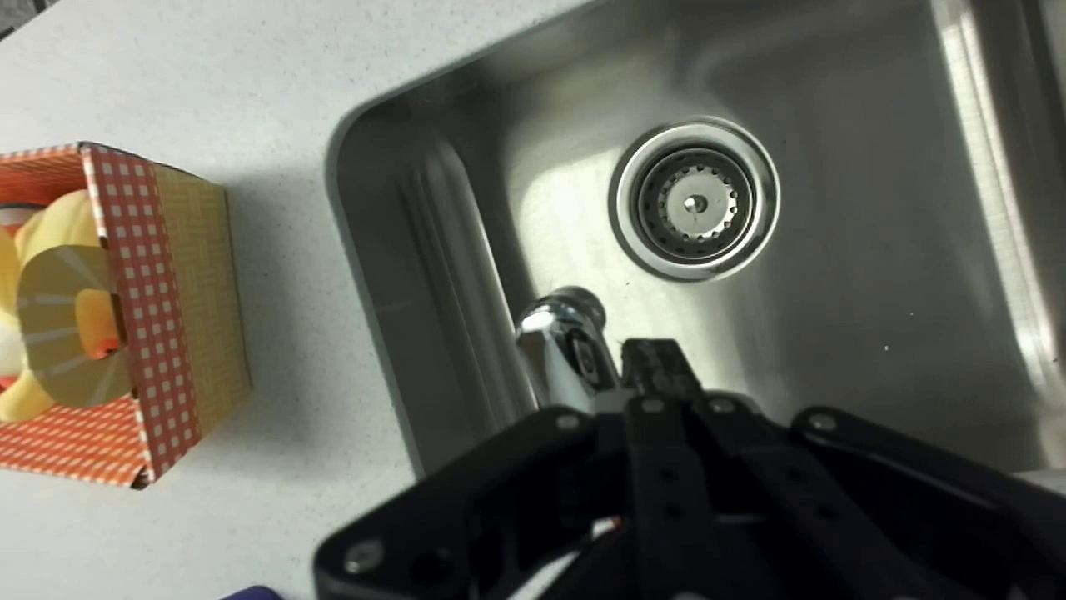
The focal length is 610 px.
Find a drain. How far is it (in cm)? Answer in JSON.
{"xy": [694, 202], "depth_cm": 46.4}
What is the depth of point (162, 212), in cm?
34.6
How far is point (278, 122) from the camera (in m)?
0.379
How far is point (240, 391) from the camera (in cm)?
40.7
